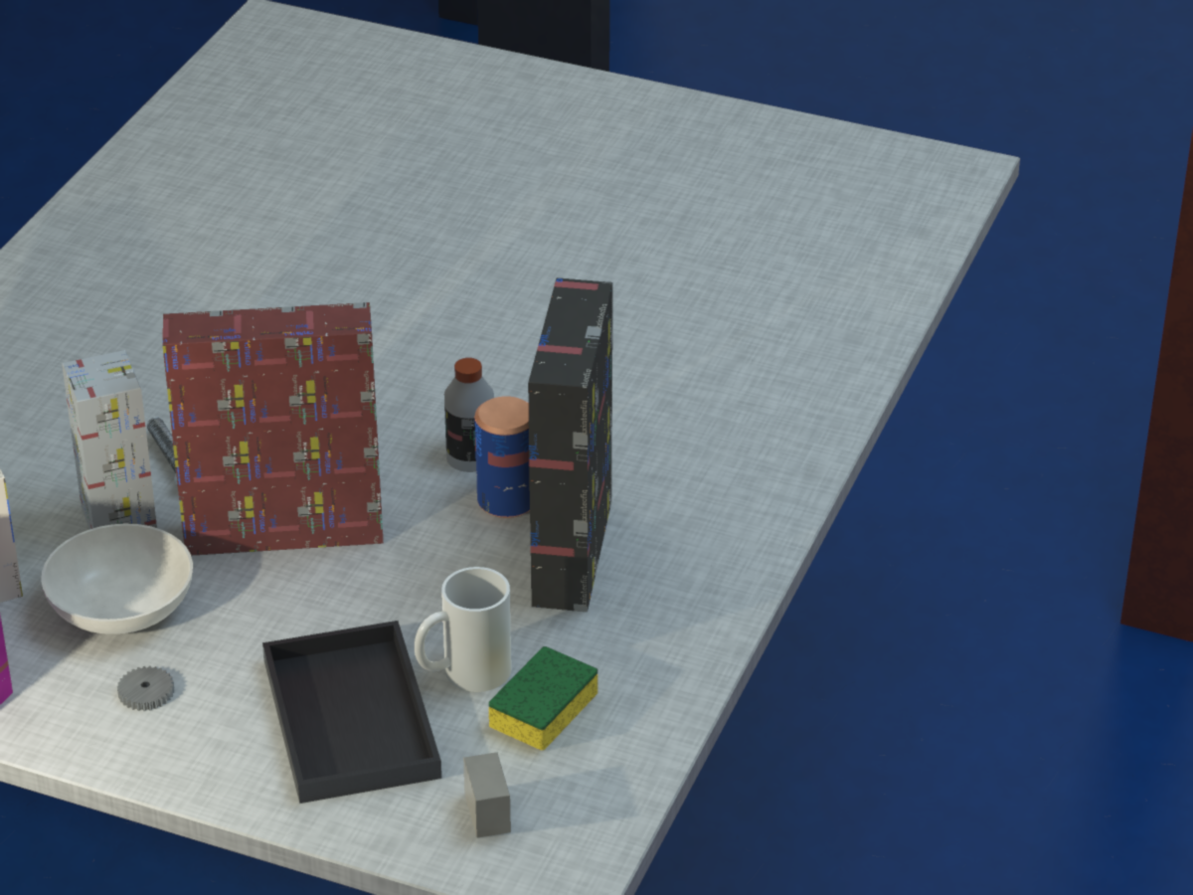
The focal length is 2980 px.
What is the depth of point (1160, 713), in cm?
437.6
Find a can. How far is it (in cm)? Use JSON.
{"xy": [503, 456], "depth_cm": 317.9}
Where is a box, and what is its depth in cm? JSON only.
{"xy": [109, 441], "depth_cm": 312.0}
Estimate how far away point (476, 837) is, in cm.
285.4
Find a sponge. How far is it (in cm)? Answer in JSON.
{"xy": [543, 698], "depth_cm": 295.9}
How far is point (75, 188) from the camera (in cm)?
375.1
